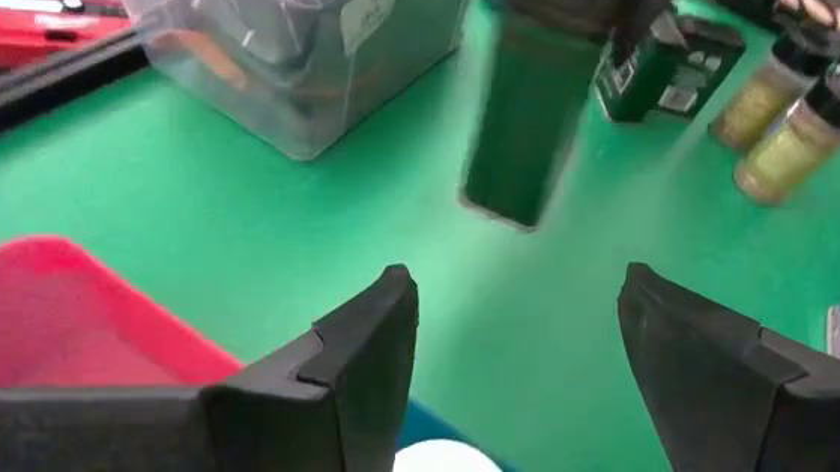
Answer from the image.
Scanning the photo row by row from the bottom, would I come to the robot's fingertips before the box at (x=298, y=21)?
yes
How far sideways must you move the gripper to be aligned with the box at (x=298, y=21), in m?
left by 0.096
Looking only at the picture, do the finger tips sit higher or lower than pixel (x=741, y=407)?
higher
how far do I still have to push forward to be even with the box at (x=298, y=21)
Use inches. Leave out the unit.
6.2
